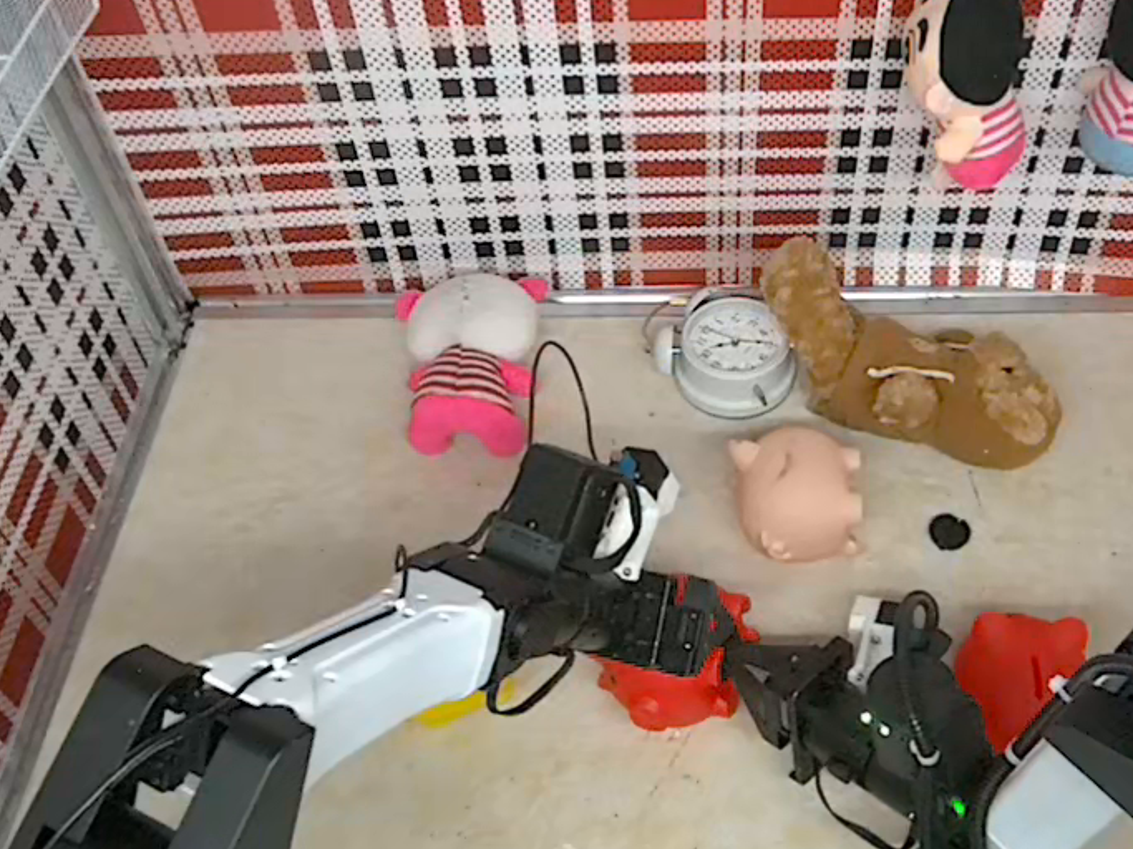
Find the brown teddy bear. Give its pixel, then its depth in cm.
(961, 395), 104.1 cm
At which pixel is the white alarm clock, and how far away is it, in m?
(725, 354), 1.142 m
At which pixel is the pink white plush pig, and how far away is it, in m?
(468, 382), 1.078 m
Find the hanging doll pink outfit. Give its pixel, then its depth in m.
(969, 38), 0.954 m
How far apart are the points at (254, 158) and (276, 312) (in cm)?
19.4
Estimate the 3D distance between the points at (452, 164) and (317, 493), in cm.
33.6
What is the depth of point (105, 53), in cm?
105.0
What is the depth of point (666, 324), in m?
1.170
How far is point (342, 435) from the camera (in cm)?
112.5
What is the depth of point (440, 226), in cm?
123.1
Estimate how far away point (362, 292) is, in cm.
128.7
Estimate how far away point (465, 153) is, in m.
1.156
